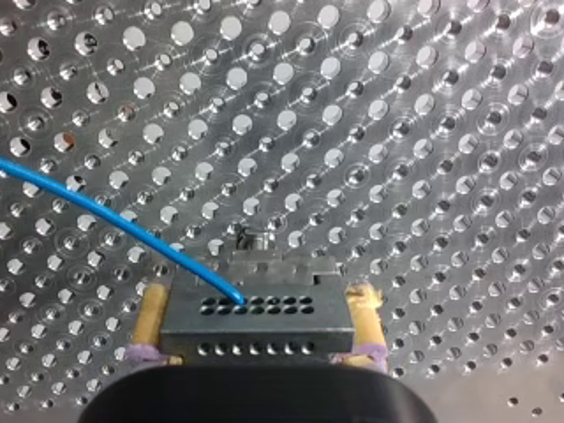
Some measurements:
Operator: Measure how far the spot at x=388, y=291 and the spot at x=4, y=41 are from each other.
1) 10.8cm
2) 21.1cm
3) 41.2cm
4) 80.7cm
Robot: 2
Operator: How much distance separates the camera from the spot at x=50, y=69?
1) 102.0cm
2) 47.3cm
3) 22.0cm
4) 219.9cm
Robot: 3
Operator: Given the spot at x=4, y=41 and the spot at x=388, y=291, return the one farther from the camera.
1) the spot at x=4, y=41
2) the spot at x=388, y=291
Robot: 2
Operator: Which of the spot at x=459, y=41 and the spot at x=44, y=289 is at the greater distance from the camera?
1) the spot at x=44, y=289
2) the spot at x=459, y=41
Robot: 1
